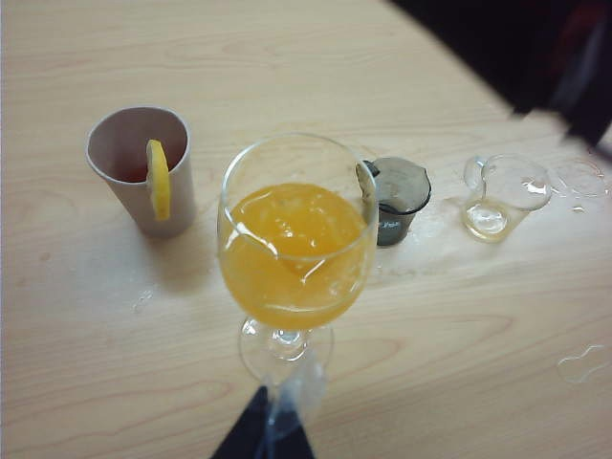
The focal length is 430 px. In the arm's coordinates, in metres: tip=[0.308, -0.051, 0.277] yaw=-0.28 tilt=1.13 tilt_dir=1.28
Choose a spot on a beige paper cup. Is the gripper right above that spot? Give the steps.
Beige paper cup: pixel (116, 152)
Going straight down, the gripper lands: below the image
Offset right in the image ≈ -0.147 m
Offset up in the image ≈ 0.225 m
Image right, in the arm's axes = (cos(yaw), sin(yaw)) = (cos(-0.28), sin(-0.28)) = (0.961, -0.276)
Image up, in the arm's axes = (-sin(yaw), cos(yaw)) = (0.276, 0.961)
Move = offset right × image right + offset up × image up = -0.147 × (0.961, -0.276) + 0.225 × (0.276, 0.961) = (-0.079, 0.257) m
New position = tip + move = (0.308, -0.051) + (-0.079, 0.257) = (0.229, 0.206) m
Distance to move = √((-0.079)² + 0.257²) = 0.269 m
Lined up (within 0.02 m)? 0.269 ≥ 0.02, so no
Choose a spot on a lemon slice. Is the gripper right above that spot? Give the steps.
Lemon slice: pixel (158, 176)
Going straight down, the gripper lands: below the image
Offset right in the image ≈ -0.088 m
Offset up in the image ≈ 0.160 m
Image right, in the arm's axes = (cos(yaw), sin(yaw)) = (cos(-0.28), sin(-0.28)) = (0.961, -0.276)
Image up, in the arm's axes = (-sin(yaw), cos(yaw)) = (0.276, 0.961)
Move = offset right × image right + offset up × image up = -0.088 × (0.961, -0.276) + 0.160 × (0.276, 0.961) = (-0.040, 0.178) m
New position = tip + move = (0.308, -0.051) + (-0.040, 0.178) = (0.268, 0.127) m
Distance to move = √((-0.040)² + 0.178²) = 0.182 m
Lined up (within 0.02 m)? 0.182 ≥ 0.02, so no
